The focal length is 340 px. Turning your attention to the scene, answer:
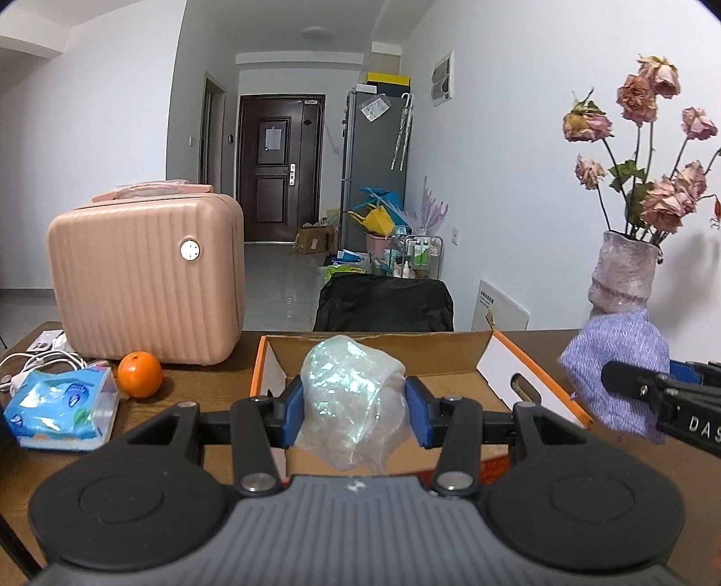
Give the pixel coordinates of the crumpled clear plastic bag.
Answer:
(354,397)

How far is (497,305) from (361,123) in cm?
210.5

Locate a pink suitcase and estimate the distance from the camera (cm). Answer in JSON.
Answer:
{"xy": [144, 284], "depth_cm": 38.0}

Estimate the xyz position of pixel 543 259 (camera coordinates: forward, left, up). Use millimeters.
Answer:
(1085, -674, 151)

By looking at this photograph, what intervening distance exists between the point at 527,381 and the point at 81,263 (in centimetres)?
62.1

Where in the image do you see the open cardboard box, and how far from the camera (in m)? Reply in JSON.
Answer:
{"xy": [534, 380], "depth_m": 0.369}

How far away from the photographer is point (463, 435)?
80 millimetres

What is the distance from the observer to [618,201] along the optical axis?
700mm

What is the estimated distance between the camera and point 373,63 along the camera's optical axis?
3024mm

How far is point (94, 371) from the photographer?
0.308m

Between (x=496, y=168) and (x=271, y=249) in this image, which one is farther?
(x=271, y=249)

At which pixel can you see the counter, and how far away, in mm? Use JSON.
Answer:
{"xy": [212, 388], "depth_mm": 409}

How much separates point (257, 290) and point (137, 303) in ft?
8.800

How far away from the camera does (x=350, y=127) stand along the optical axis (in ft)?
8.734

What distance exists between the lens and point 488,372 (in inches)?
18.14

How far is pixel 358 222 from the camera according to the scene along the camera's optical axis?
2.912 meters

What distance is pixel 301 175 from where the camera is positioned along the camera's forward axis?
439.8 centimetres

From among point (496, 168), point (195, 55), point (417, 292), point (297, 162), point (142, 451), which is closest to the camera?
point (142, 451)

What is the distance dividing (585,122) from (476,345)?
1.135ft

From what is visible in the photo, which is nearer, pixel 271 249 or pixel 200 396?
pixel 200 396

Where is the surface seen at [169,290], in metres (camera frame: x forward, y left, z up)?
(0.389, 0.245, 0.014)

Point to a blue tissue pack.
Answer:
(63, 415)
